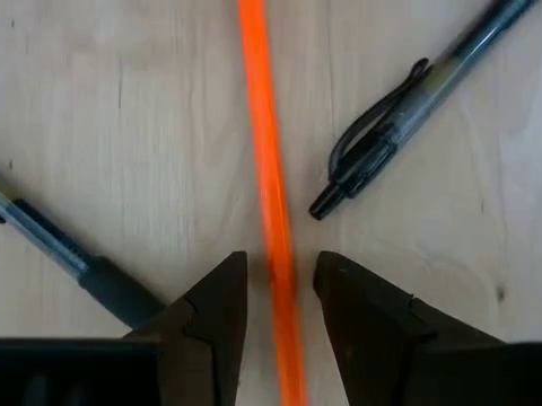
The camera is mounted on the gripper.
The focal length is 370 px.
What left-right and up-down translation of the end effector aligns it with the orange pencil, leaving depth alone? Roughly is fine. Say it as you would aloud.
Five millimetres to the left, then forty-nine millimetres up.
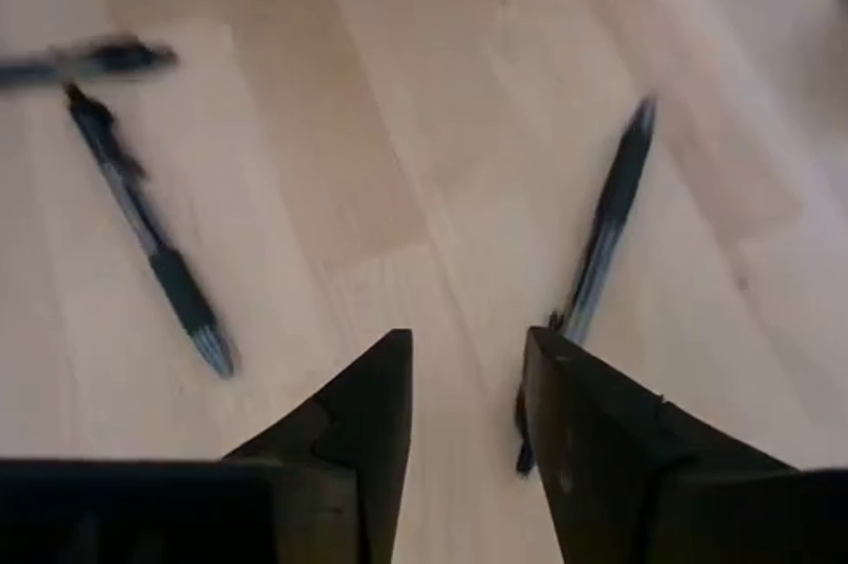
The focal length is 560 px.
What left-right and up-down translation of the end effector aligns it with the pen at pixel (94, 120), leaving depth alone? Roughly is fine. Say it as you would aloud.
One hundred forty-four millimetres to the left, then thirty-one millimetres up.
